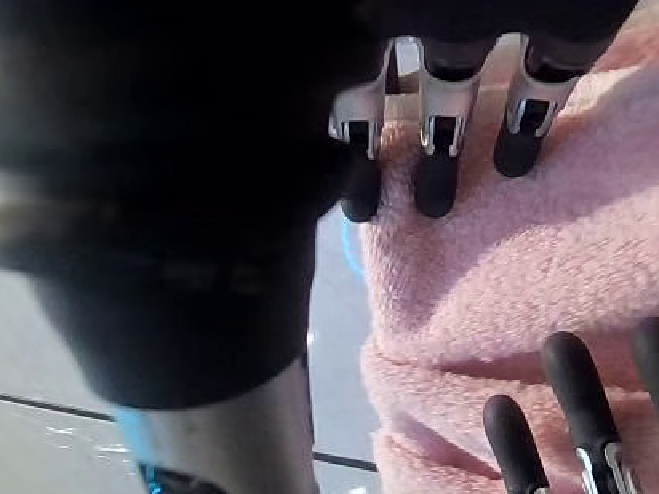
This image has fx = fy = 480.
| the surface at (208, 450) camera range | 7 cm |
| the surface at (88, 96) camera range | 5 cm |
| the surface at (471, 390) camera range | 17 cm |
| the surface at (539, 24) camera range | 7 cm |
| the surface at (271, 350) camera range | 7 cm |
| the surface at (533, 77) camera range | 12 cm |
